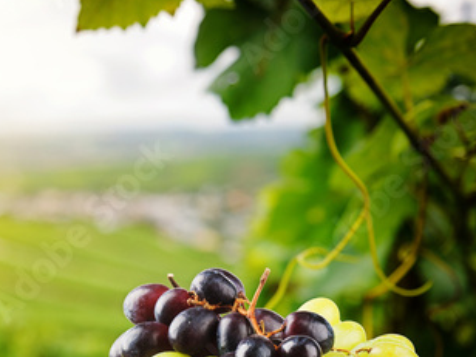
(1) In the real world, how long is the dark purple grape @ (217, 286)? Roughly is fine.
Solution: Somewhere around 1 in.
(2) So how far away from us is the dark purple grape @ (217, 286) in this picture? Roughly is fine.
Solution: 26 in from the camera.
